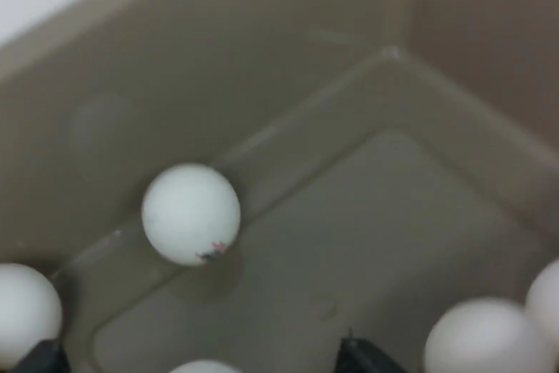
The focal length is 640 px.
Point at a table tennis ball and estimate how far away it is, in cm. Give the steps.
Position in the image: (191, 205)
Endpoints: (191, 164), (191, 265)
Apparent size = 265 - 164 = 101 px
Real size ~ 4.4 cm
Depth = focal length * real size / apparent size = 640 * 4.4 / 101 = 27.9 cm
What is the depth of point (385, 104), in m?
0.309
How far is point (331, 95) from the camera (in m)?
0.317
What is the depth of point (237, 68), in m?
0.275
